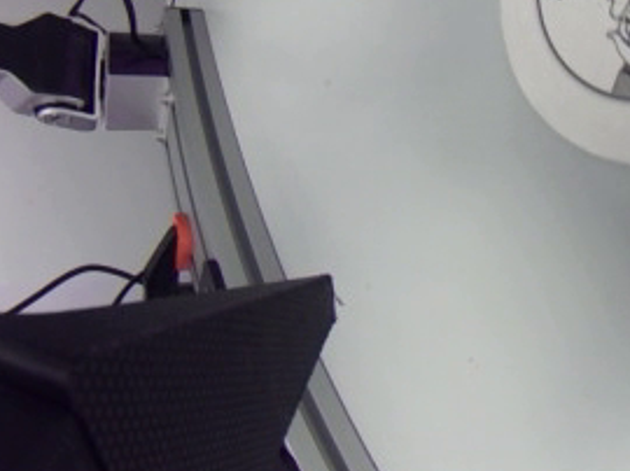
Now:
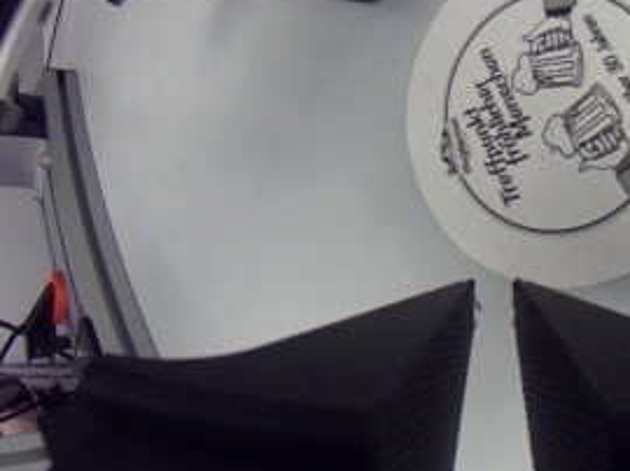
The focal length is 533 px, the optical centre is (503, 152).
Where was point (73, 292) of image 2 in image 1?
[198, 234]
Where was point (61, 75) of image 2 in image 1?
[186, 14]
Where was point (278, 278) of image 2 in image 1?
[454, 198]
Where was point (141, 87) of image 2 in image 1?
[277, 6]
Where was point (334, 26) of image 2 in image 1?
out of view
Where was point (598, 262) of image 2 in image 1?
out of view
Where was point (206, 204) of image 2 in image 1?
[360, 119]
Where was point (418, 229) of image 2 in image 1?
out of view
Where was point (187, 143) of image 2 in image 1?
[335, 54]
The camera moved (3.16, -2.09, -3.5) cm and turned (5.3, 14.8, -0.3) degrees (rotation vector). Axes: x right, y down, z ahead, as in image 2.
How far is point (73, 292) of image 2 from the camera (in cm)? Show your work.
Same point in image 1: (198, 234)
Lens distortion: too large to triangulate
Estimated depth ~ 26.9 cm
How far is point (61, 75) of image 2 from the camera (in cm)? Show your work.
Same point in image 1: (186, 14)
Lens distortion: too large to triangulate
Estimated depth ~ 37.4 cm
